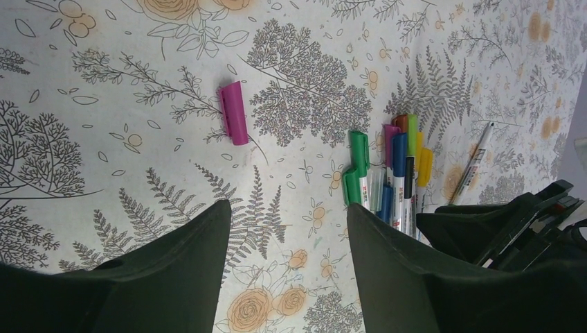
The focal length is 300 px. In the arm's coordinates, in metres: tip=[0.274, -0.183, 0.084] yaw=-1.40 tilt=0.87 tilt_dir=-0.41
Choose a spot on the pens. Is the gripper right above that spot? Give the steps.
Pens: at (387, 173)
Spot straight below the gripper: (232, 179)
Error right in the image ≈ 0.161 m
Error up in the image ≈ -0.012 m (measured in the arm's xy plane; from this camera angle, the point appears above the landing spot)
Image right, in the arm's axes = (cos(yaw), sin(yaw)) = (cos(-1.40), sin(-1.40)) = (0.170, -0.985)
Image up, in the arm's axes = (-sin(yaw), cos(yaw)) = (0.985, 0.170)
Move = error right × image right + error up × image up = 0.161 × (0.170, -0.985) + (-0.012) × (0.985, 0.170) = (0.016, -0.161) m
New position = tip + move = (0.274, -0.183) + (0.016, -0.161) = (0.290, -0.344) m
Length of the move = √(0.016² + (-0.161)²) = 0.162 m
Lined up (within 0.02 m)? 0.162 ≥ 0.02, so no
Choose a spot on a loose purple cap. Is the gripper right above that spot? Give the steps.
Loose purple cap: at (233, 113)
Spot straight below the gripper: (232, 179)
Error right in the image ≈ -0.002 m
Error up in the image ≈ 0.046 m
Image right, in the arm's axes = (cos(yaw), sin(yaw)) = (cos(-1.40), sin(-1.40)) = (0.170, -0.985)
Image up, in the arm's axes = (-sin(yaw), cos(yaw)) = (0.985, 0.170)
Move = error right × image right + error up × image up = -0.002 × (0.170, -0.985) + 0.046 × (0.985, 0.170) = (0.045, 0.010) m
New position = tip + move = (0.274, -0.183) + (0.045, 0.010) = (0.319, -0.173) m
Length of the move = √(0.045² + 0.010²) = 0.046 m
Lined up (within 0.02 m)? 0.046 ≥ 0.02, so no
